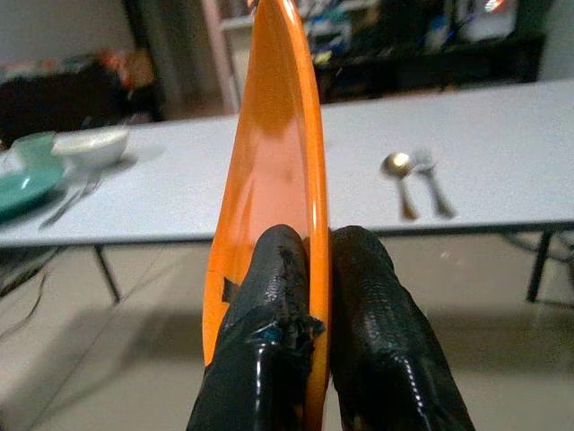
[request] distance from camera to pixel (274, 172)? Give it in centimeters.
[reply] 15.0 cm
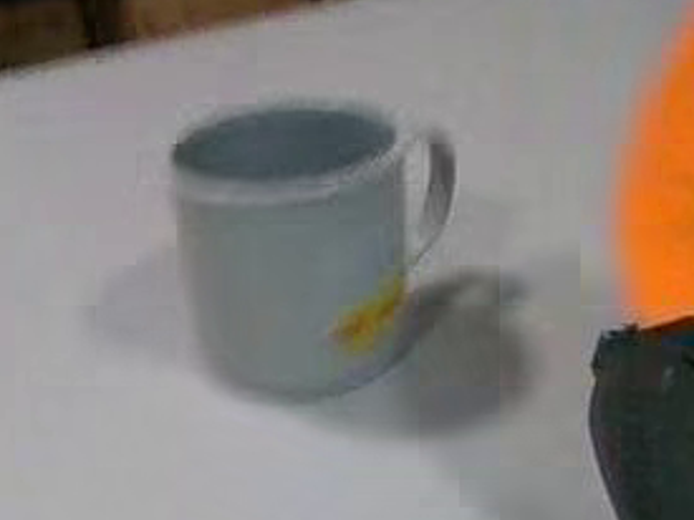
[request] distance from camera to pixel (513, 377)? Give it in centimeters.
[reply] 35.8 cm
